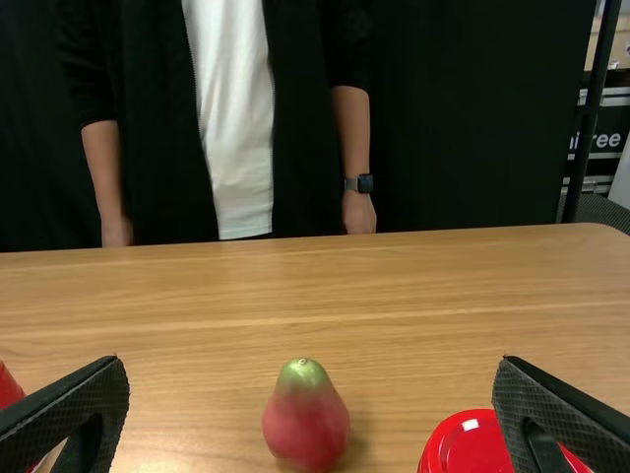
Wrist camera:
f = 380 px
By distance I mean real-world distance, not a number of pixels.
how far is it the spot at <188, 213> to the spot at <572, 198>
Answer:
96.4 cm
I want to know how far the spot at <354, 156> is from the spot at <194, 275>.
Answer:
36.1 cm
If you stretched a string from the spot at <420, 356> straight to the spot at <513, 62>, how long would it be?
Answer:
66.8 cm
